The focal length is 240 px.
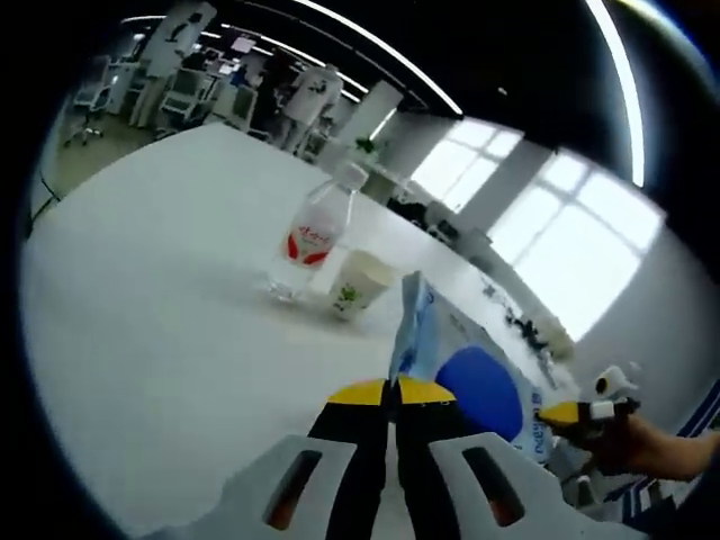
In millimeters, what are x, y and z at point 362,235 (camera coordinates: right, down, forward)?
(-55, -113, 632)

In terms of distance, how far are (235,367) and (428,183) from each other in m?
4.351

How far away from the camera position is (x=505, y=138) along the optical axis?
2.933 metres

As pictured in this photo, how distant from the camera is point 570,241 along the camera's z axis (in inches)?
77.30

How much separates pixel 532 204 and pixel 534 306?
126.6 cm

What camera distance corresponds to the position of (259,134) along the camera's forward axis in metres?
1.714

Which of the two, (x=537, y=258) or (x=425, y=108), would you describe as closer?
(x=537, y=258)

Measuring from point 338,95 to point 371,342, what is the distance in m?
2.713

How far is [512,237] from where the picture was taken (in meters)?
2.573

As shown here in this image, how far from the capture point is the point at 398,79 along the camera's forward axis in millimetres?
3825

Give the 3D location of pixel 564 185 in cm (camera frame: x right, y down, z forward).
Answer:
(217.1, -111.7, 210.1)

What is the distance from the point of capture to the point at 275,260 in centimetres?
25.8

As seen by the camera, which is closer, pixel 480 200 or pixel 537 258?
pixel 537 258

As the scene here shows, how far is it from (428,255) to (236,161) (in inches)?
29.51

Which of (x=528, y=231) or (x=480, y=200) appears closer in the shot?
(x=528, y=231)

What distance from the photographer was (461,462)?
1.87 inches

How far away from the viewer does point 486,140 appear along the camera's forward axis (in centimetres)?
323.3

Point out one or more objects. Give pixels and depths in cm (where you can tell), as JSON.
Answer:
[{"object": "white-and-blue pouch", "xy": [467, 377]}, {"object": "white worktop", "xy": [146, 304]}, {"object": "paper cup", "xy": [354, 281], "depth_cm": 29.1}, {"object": "water bottle", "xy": [311, 239]}]
